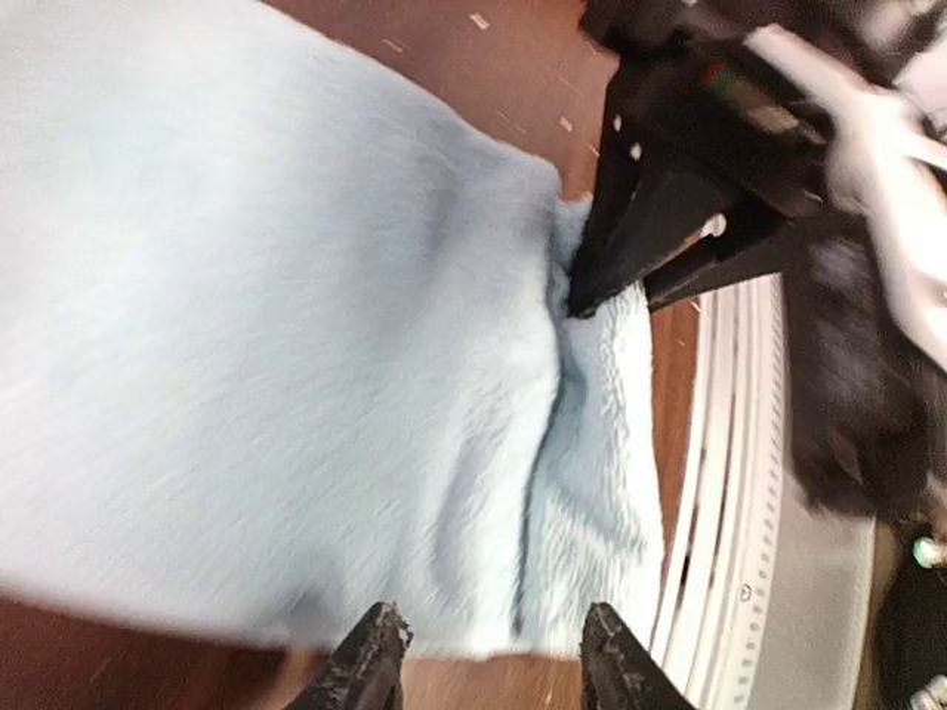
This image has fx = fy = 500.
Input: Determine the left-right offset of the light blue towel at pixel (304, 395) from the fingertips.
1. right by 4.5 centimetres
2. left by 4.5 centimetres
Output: 2
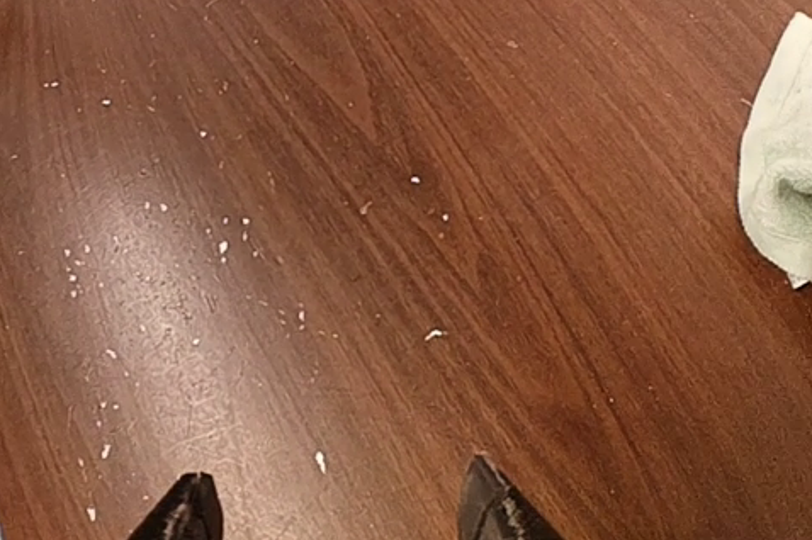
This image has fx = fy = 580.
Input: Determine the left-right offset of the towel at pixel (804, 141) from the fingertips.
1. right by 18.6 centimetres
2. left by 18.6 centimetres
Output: 1
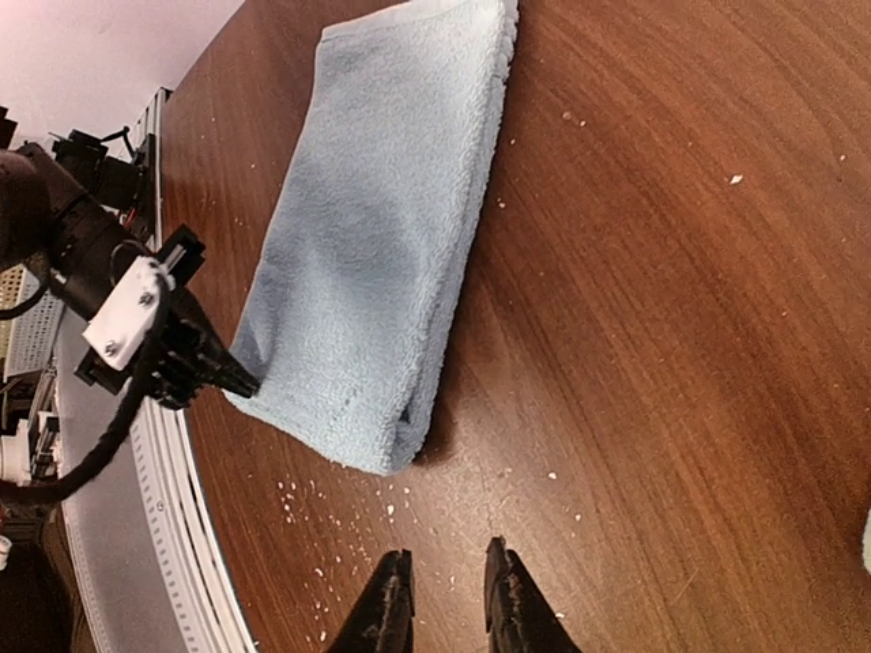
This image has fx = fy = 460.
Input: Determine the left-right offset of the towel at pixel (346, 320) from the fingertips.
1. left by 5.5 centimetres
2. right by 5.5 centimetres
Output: 1
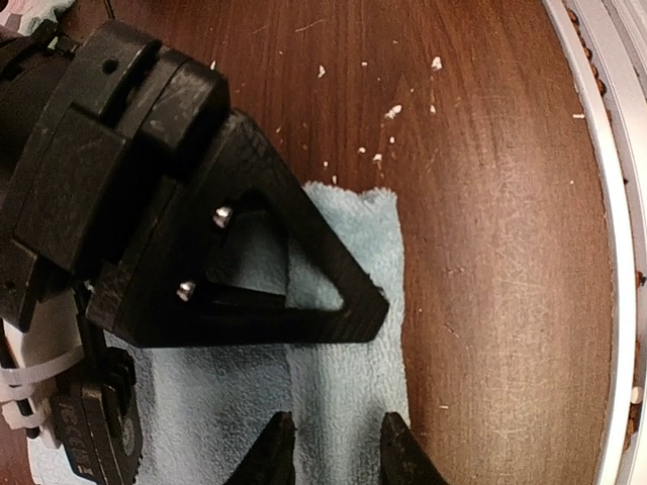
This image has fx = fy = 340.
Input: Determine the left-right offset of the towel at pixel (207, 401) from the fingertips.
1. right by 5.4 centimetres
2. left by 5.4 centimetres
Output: 2
